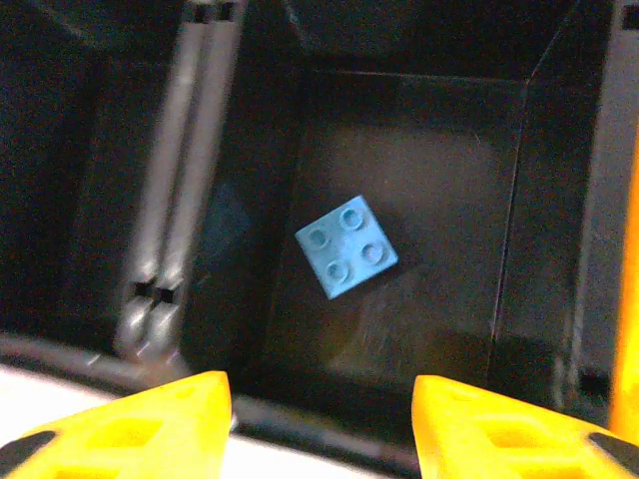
nearer the camera, pixel 479,92 or pixel 532,153: Pixel 532,153.
lens-to-blue brick located at 348,246 distance: 15.9 cm.
proximity winner pixel 107,423 vs pixel 259,419: Pixel 107,423.
distance from camera to pixel 534,213: 13.5 cm.
camera depth of pixel 92,352: 16.3 cm.
pixel 337,109 range from camera: 18.5 cm.
